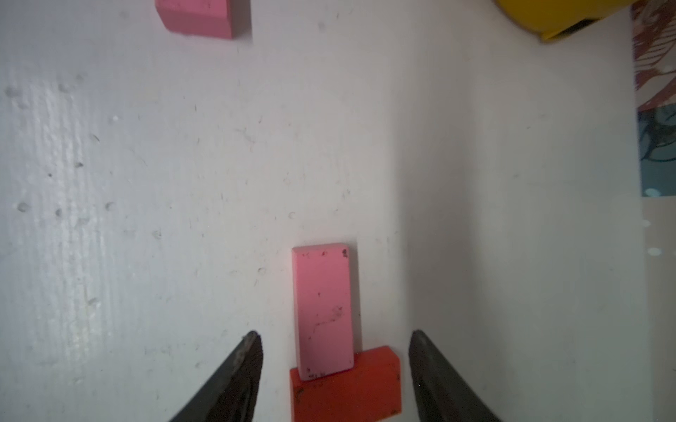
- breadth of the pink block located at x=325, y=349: 2.9 cm
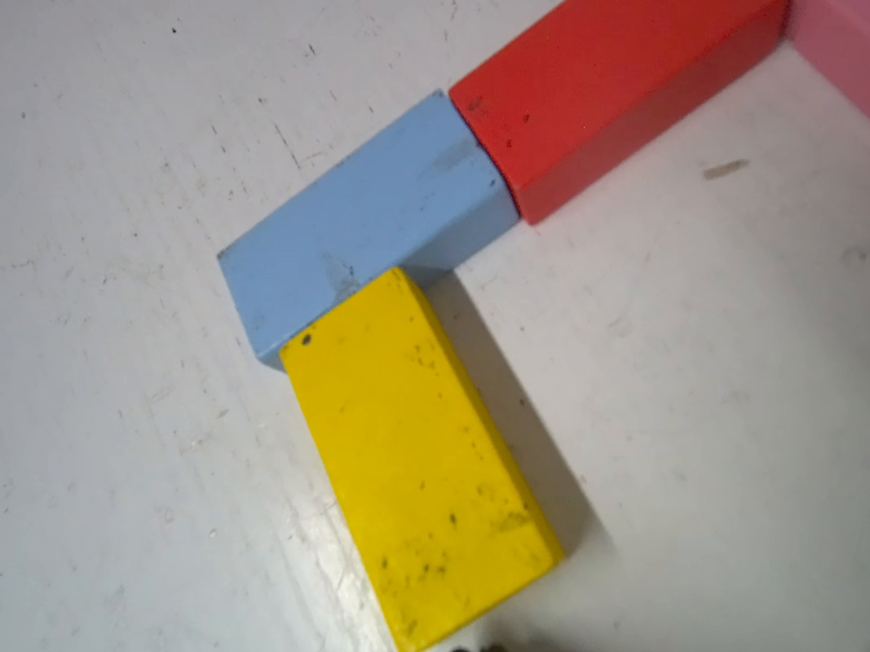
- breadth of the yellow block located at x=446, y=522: 3.1 cm
